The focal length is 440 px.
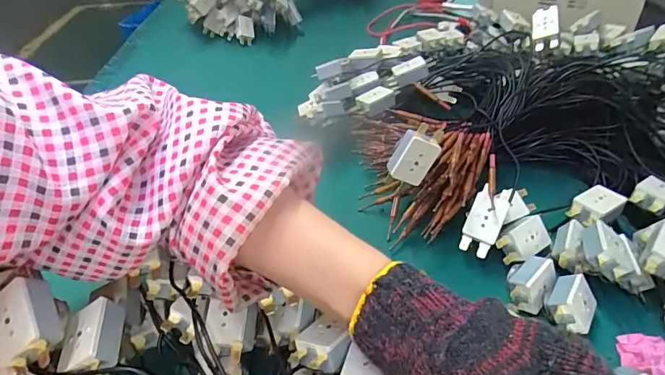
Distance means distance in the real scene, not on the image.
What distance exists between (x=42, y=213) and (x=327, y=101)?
331mm

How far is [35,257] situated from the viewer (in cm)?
24.3

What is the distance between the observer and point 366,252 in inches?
9.09

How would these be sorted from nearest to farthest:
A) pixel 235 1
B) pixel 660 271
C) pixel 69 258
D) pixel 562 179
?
1. pixel 69 258
2. pixel 660 271
3. pixel 562 179
4. pixel 235 1

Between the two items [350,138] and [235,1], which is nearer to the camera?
[350,138]

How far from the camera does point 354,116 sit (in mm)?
499

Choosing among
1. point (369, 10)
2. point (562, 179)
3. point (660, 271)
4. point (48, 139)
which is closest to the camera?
point (48, 139)

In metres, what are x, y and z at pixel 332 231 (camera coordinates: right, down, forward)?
(0.000, 0.024, 0.240)

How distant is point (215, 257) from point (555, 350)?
0.526 feet

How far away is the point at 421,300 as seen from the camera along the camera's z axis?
0.681 feet

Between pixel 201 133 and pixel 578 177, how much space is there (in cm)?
37.7

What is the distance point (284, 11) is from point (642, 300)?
25.42 inches

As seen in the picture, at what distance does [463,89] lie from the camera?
1.889 ft

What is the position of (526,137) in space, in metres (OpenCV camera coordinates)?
(0.207, -0.053, 0.466)

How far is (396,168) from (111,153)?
8.07 inches

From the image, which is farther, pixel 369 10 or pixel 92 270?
pixel 369 10

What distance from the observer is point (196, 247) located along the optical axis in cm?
23.0

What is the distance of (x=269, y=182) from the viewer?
0.238 m

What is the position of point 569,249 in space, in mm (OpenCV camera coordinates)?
(188, 49, 345)

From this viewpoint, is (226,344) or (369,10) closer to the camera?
(226,344)

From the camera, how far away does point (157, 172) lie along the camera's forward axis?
0.809 feet

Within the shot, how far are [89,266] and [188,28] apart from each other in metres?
0.786

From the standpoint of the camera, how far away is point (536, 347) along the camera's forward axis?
18.2cm
